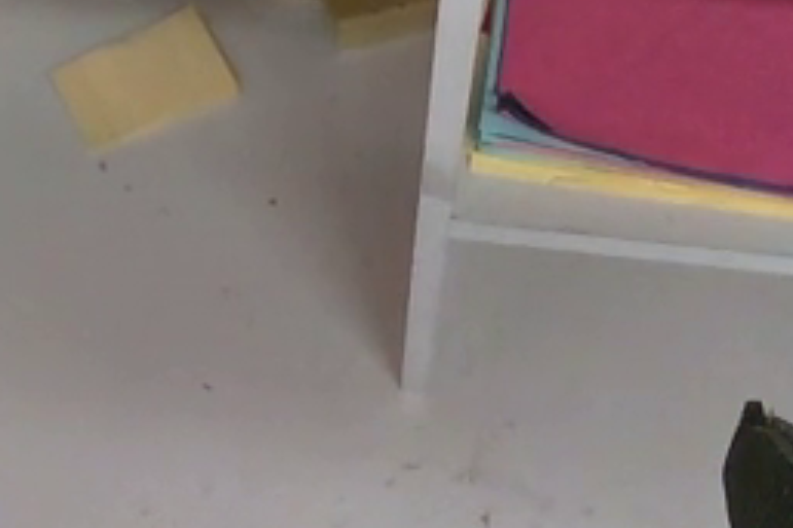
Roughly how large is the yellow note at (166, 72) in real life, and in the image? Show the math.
Physical span ≈ 7.6 cm
Edges: (72, 115), (218, 49)
Apparent span = √((218 − 72)² + (115 − 49)²) = 160 px
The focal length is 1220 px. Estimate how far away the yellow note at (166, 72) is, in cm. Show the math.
Distance = focal length × physical span ÷ apparent span = 1220 × 7.6 ÷ 160 = 58.0 cm
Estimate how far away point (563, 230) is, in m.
0.383
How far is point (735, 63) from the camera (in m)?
0.402
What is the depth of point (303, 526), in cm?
46.3
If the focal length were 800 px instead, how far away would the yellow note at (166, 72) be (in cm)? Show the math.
Distance = focal length × physical span ÷ apparent span = 800 × 7.6 ÷ 160 = 38.0 cm
